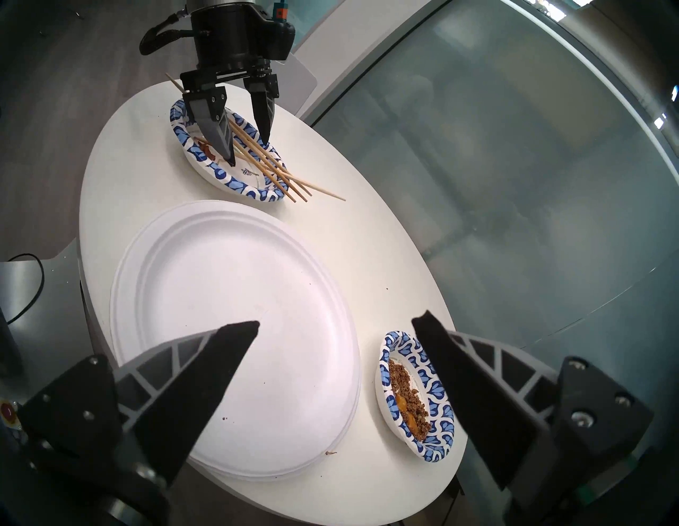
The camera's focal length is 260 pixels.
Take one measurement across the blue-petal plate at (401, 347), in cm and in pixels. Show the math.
Actual span ≈ 16.8 cm
Edge pixels: (383, 341), (441, 459)
Apparent span = √((441 − 383)² + (459 − 341)²) = 131 px
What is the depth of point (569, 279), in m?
0.696
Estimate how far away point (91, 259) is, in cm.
17.0
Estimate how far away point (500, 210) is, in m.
0.831
